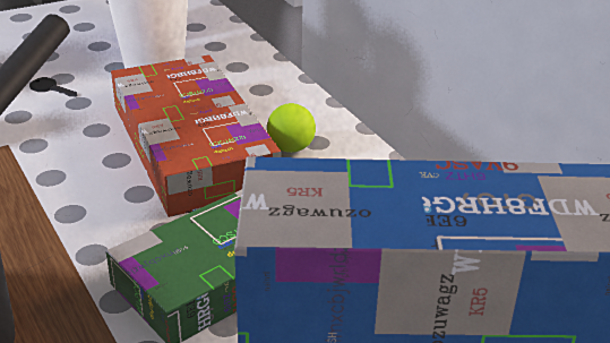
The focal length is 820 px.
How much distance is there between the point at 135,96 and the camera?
0.714m

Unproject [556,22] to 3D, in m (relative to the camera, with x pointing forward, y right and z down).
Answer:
(0.736, 0.231, -0.137)

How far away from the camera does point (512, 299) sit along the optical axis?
29.9 centimetres

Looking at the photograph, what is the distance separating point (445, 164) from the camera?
0.331m

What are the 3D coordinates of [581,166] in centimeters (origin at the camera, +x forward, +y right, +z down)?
(33.1, 11.4, -0.2)

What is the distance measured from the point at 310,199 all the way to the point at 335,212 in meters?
0.012

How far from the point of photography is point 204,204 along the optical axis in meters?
0.646

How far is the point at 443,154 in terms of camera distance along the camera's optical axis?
956 millimetres

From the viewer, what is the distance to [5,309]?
1.668 ft

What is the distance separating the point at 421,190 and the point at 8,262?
1.253ft

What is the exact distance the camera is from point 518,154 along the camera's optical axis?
834 millimetres

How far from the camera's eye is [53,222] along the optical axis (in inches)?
24.89

